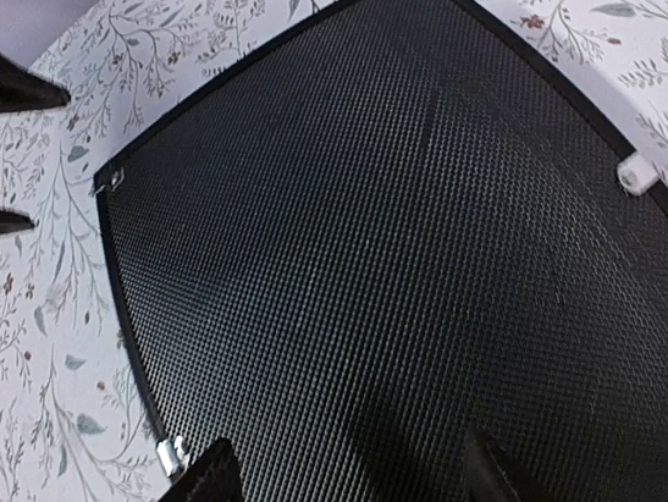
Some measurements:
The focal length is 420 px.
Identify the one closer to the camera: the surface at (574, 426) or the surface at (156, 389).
The nearer to the camera, of the surface at (574, 426) and the surface at (156, 389), is the surface at (574, 426).
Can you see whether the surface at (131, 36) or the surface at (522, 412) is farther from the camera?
Between the surface at (131, 36) and the surface at (522, 412), the greater distance from the camera belongs to the surface at (131, 36).
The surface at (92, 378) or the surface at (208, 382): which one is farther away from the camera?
Between the surface at (92, 378) and the surface at (208, 382), the one lying at greater depth is the surface at (92, 378).
